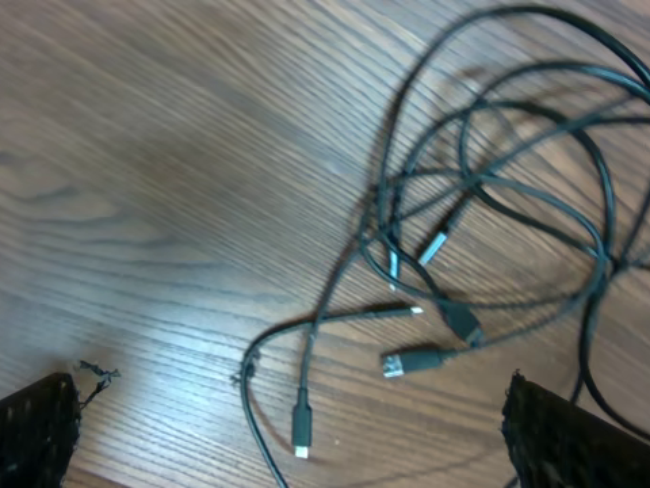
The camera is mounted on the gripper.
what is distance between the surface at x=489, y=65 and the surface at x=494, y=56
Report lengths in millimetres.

6 millimetres

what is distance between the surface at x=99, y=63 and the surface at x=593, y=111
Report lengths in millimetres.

281 millimetres

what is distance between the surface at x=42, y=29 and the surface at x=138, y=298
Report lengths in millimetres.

155 millimetres

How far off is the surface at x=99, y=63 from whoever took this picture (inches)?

8.8 inches

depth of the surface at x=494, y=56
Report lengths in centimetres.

25.1 centimetres

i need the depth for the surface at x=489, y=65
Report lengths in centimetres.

25.2 centimetres

